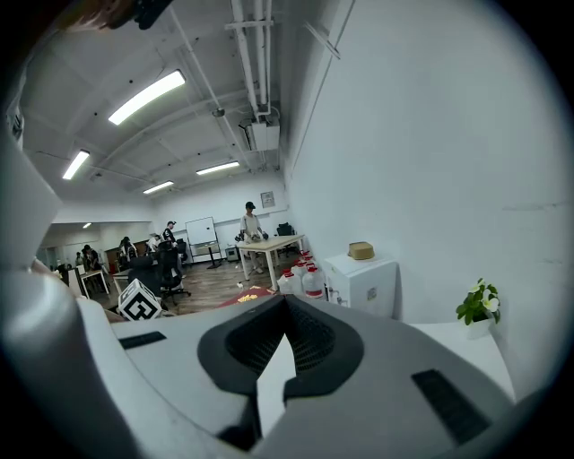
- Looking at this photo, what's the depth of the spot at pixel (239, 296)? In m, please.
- The camera is 0.60 m from the spot at pixel (239, 296).
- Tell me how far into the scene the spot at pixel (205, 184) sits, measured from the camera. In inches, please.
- I'd estimate 181 in.
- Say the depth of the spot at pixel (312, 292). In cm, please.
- Close to 152 cm.
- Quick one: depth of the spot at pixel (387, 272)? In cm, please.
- About 55 cm.
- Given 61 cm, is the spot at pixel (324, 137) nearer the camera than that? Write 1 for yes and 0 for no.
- 0
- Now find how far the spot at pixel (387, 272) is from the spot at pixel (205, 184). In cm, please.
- Best guess: 570 cm.
